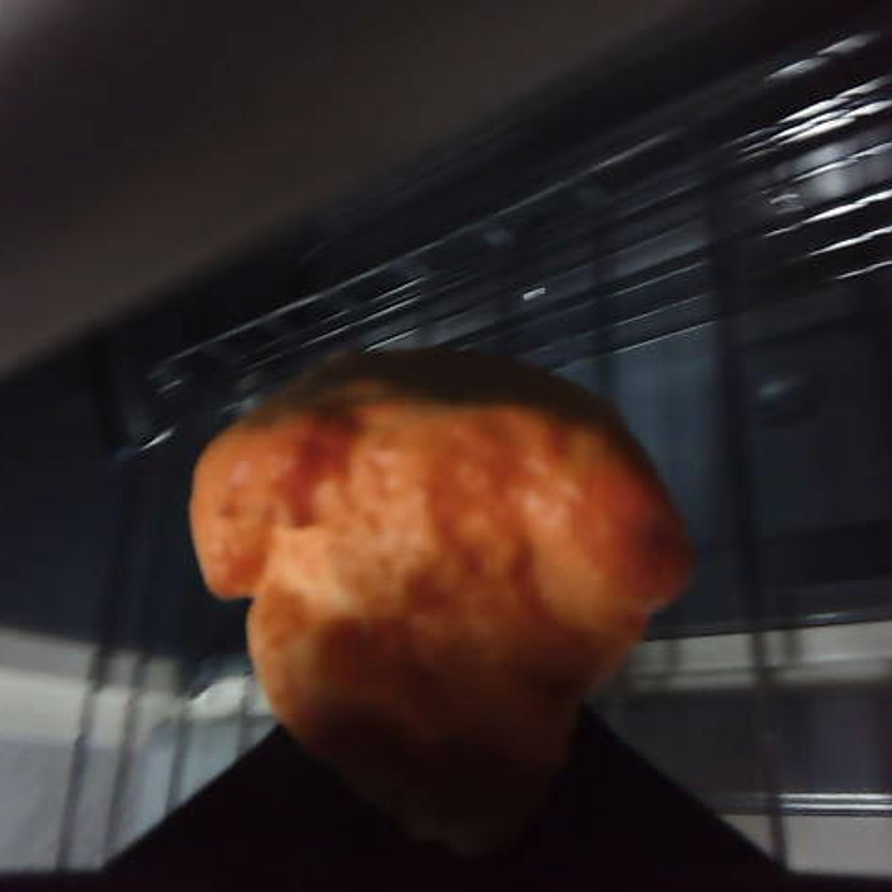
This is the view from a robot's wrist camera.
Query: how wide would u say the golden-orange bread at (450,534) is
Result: 0.042 m
